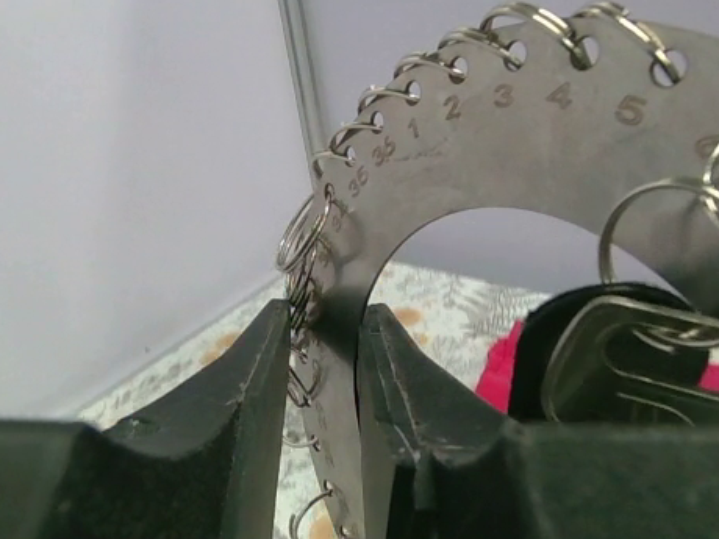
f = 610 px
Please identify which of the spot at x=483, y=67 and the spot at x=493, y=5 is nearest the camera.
the spot at x=483, y=67
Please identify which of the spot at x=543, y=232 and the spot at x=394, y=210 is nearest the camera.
the spot at x=394, y=210
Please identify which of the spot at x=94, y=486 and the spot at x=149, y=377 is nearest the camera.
the spot at x=94, y=486
